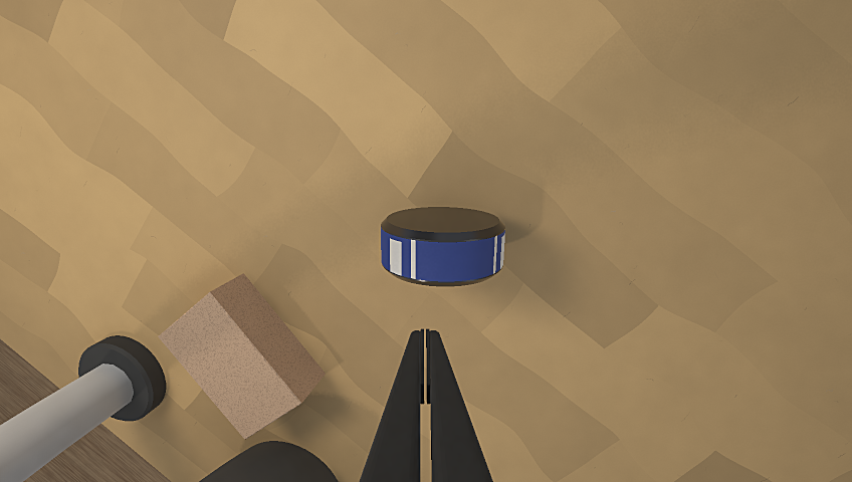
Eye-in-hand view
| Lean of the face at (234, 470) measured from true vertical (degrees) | 12 |
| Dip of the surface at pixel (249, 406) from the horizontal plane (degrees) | 0 |
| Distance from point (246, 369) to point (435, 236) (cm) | 22 |
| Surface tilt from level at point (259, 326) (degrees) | 90 |
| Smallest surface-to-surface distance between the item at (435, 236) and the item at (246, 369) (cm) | 14 |
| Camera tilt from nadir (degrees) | 20 |
